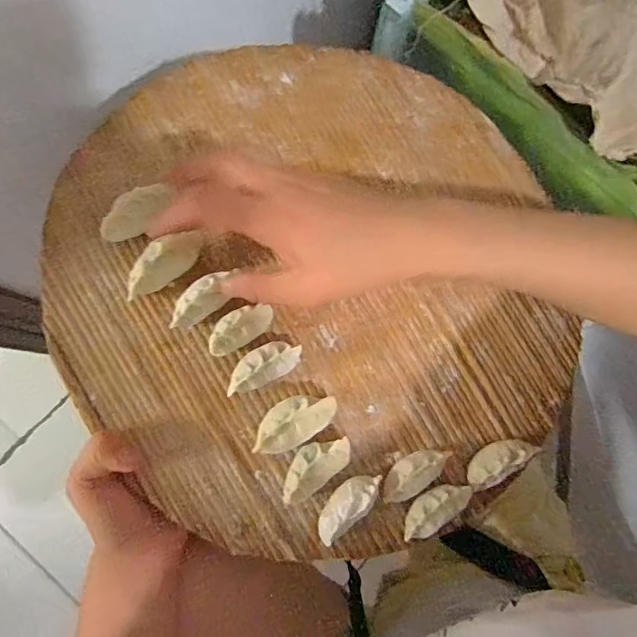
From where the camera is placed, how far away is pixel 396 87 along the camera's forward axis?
1.400 feet

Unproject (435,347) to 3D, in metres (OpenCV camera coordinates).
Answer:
(0.094, 0.023, 0.385)

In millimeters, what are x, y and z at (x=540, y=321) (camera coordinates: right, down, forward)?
(190, 3, 411)

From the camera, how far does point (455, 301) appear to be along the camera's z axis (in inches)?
15.58

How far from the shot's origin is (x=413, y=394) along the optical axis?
0.374 m

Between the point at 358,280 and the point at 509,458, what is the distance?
190 millimetres

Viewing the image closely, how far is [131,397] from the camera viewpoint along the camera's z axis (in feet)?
1.072

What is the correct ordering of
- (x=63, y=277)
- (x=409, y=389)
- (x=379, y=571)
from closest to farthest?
(x=63, y=277), (x=409, y=389), (x=379, y=571)

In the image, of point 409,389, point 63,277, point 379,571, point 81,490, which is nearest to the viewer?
point 81,490

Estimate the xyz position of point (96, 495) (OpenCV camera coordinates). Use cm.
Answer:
(-14.0, 11.2, 30.2)

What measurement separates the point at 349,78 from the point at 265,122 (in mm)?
88

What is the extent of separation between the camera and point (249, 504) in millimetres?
334

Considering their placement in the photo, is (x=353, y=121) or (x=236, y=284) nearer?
(x=236, y=284)

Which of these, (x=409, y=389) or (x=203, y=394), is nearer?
(x=203, y=394)

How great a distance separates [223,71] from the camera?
394 millimetres

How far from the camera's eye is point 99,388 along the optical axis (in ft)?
1.060

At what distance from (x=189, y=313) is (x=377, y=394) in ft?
0.501

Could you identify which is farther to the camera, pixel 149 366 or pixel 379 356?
pixel 379 356

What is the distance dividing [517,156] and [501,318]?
153 millimetres

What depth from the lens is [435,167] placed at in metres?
0.415

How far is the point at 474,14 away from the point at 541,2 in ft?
0.231

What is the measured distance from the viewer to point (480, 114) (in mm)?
439

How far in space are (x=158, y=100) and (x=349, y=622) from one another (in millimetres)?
503
